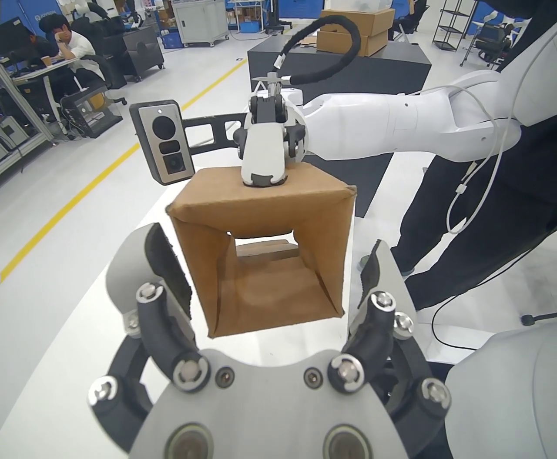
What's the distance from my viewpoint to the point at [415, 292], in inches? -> about 35.5 inches
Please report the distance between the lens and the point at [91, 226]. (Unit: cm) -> about 147.7 centimeters
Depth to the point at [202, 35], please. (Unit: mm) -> about 4163 millimeters
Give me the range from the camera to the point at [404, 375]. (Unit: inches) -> about 2.7 inches
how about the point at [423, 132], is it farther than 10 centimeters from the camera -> yes
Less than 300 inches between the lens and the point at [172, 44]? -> yes
